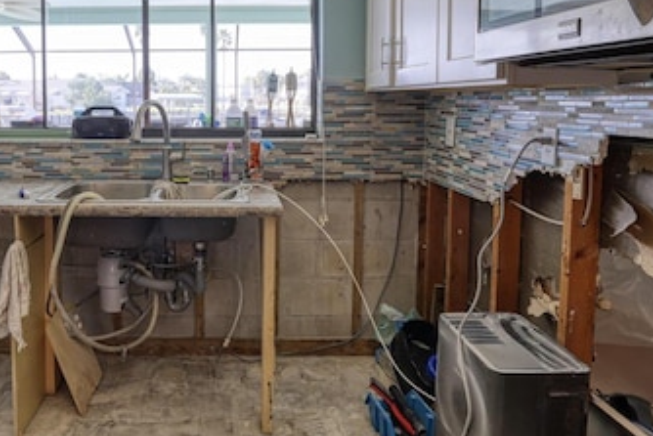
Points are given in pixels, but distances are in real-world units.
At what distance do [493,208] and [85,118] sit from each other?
6.25 feet

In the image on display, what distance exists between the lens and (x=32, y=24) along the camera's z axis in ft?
7.81

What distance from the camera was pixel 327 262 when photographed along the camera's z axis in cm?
276

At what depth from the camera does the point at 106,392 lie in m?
2.31

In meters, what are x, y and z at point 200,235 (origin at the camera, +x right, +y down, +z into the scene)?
(-0.56, 0.07, 2.27)

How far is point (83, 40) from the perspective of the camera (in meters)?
2.44

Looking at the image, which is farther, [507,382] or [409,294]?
[409,294]

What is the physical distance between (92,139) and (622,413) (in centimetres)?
229

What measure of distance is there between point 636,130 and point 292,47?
64.9 inches

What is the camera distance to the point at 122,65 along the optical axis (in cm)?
251

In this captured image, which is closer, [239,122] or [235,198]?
[235,198]

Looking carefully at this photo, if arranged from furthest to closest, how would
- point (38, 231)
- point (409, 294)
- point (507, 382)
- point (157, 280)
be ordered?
point (409, 294) > point (157, 280) > point (38, 231) > point (507, 382)

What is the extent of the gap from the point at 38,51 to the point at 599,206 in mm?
2503

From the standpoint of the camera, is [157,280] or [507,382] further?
[157,280]

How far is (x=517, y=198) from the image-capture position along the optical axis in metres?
2.15

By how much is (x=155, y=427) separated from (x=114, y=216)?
33.5 inches

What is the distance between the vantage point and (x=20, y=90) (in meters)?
2.45

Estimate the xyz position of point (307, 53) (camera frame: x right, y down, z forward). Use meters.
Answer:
(-0.10, -0.87, 2.71)

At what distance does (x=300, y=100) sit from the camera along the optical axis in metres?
2.74

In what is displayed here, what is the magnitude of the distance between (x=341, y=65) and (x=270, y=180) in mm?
677

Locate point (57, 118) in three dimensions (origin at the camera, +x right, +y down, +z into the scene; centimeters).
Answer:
(-142, -52, 251)

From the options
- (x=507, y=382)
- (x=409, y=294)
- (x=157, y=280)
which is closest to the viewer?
(x=507, y=382)

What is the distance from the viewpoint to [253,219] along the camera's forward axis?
2.63 m
